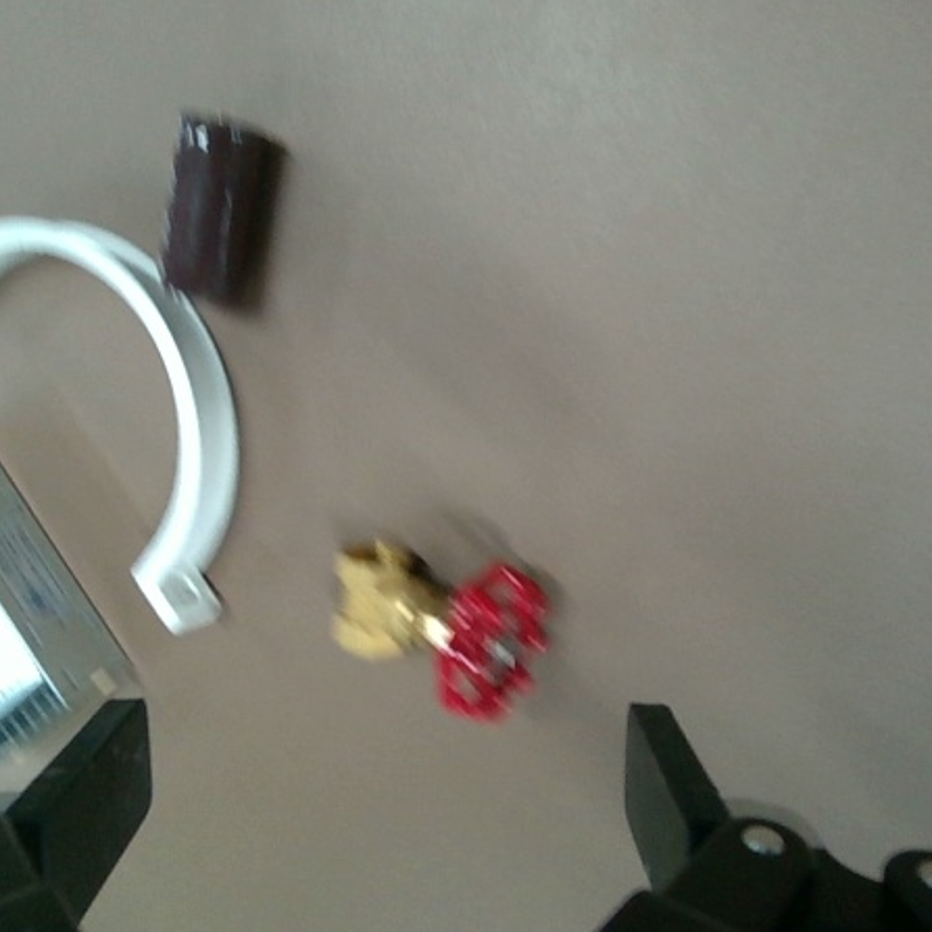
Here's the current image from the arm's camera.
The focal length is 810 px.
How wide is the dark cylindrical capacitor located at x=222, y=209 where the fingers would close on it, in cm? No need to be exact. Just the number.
4

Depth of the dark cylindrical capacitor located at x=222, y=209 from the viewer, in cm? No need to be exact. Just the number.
28

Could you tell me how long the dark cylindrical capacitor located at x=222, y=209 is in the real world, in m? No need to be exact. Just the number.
0.06

